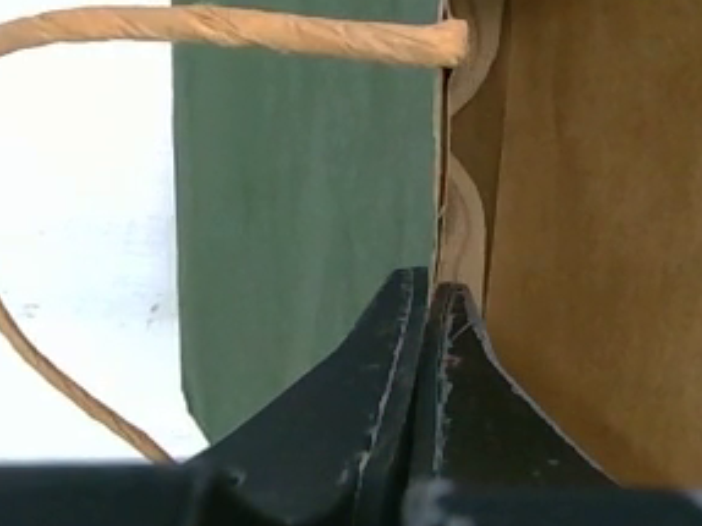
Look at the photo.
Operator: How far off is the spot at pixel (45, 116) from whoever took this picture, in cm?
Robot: 43.6 centimeters
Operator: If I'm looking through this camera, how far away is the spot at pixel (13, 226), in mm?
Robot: 439 millimeters
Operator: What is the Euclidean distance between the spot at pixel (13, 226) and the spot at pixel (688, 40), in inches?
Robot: 11.9 inches
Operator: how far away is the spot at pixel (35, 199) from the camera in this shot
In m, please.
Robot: 0.439 meters
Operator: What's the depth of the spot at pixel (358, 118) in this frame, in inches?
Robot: 6.8 inches
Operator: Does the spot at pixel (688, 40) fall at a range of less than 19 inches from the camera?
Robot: yes
